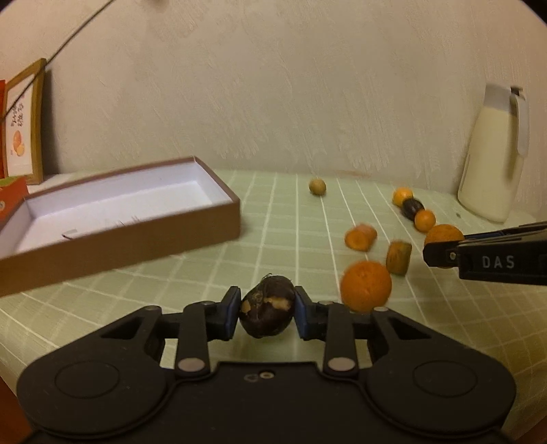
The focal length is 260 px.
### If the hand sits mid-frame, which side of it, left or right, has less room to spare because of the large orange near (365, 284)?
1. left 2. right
2. right

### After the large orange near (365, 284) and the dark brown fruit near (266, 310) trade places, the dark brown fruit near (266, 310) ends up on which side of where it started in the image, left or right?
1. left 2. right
2. right

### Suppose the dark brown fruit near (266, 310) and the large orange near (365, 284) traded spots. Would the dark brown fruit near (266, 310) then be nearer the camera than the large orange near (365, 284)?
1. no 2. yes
1. no

